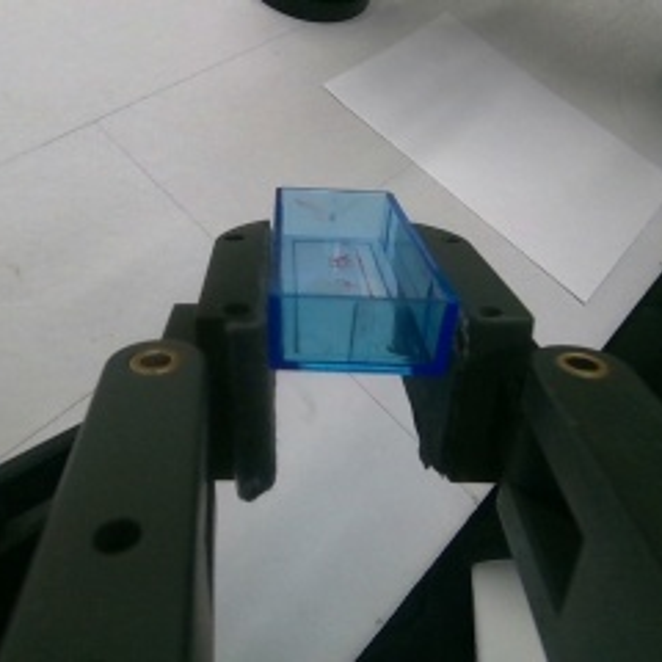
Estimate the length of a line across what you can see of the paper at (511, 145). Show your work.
True span ≈ 14.7 cm
Edges: (392, 48), (631, 243)
Span in the image = √((631 − 392)² + (243 − 48)²) = 308 px
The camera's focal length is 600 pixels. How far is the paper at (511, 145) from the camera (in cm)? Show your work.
Depth = focal length × true span / span in the image = 600 × 14.7 / 308 = 28.6 cm
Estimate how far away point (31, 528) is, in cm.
6.7
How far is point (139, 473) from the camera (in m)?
0.06
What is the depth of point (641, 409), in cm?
7.1
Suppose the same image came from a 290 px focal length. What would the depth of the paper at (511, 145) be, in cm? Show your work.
Depth = focal length × true span / span in the image = 290 × 14.7 / 308 = 13.8 cm
